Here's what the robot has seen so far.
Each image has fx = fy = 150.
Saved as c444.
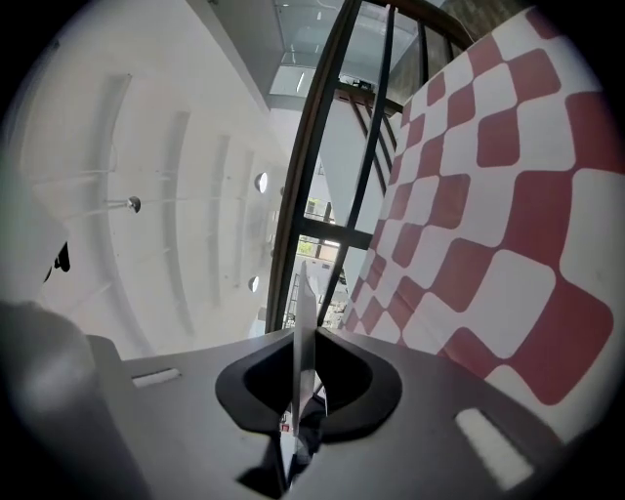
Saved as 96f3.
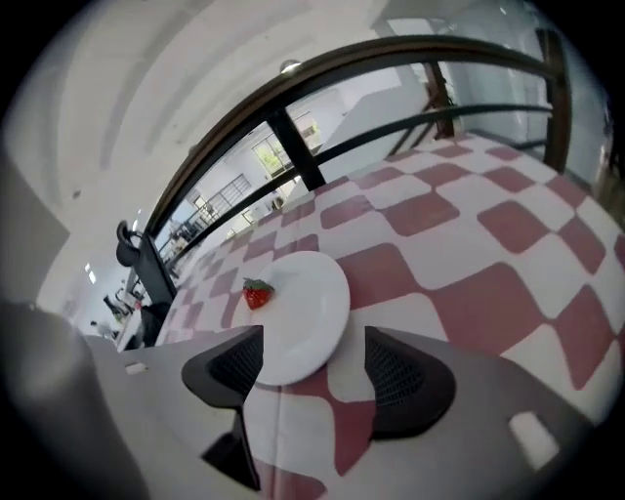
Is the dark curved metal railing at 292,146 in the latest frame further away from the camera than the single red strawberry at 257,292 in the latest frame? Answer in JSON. {"value": true}
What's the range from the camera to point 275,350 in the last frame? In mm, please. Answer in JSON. {"value_mm": 131}
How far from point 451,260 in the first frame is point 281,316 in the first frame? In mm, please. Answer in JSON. {"value_mm": 576}
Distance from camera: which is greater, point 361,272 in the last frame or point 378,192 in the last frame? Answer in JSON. {"value": "point 378,192 in the last frame"}
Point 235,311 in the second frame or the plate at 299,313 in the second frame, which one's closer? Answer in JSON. {"value": "plate at 299,313 in the second frame"}
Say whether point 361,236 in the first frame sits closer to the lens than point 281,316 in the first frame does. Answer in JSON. {"value": true}
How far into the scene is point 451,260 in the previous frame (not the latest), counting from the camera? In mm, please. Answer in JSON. {"value_mm": 170}
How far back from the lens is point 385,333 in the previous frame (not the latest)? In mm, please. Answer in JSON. {"value_mm": 274}
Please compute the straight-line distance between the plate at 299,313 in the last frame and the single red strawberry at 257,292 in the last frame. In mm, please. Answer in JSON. {"value_mm": 68}
